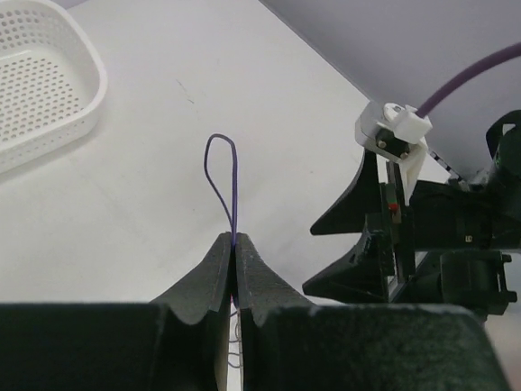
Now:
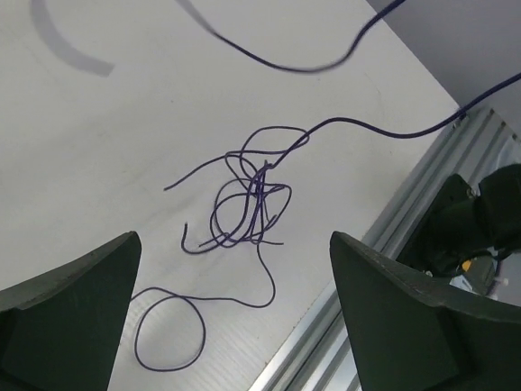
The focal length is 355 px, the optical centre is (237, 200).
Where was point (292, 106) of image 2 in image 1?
[289, 199]
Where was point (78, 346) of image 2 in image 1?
on the gripper
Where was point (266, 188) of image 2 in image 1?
hidden
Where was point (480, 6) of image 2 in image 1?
[463, 90]
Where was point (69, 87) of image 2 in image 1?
[125, 208]
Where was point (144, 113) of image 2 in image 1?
[175, 220]
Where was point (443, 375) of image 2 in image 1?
on the gripper
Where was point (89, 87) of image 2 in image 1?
[138, 206]
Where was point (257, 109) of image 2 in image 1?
[260, 206]
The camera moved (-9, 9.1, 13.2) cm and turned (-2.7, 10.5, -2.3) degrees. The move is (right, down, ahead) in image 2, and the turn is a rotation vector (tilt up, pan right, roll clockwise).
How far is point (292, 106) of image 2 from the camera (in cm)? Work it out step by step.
Same point in image 1: (289, 199)
Lens distortion: small
Corrected for the turn = (289, 199) rotated by (2.7, -10.5, 2.3) degrees = (224, 183)
Parallax in y = 183 - 106 = 77 px
Pixels from centre = 183 - 200 = -17 px
Depth = (focal length × move down - pixels from centre × move ahead) / parallax = (355 × 9.1 - (-17) × 13.2) / 77 = (3230.5 - (-224.4)) / 77 = 3454.9 / 77 = 44.9 cm
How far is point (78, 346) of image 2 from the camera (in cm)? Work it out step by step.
Same point in image 1: it moves with the camera, so can't triangulate
Depth by eye ≈ 9.5 cm
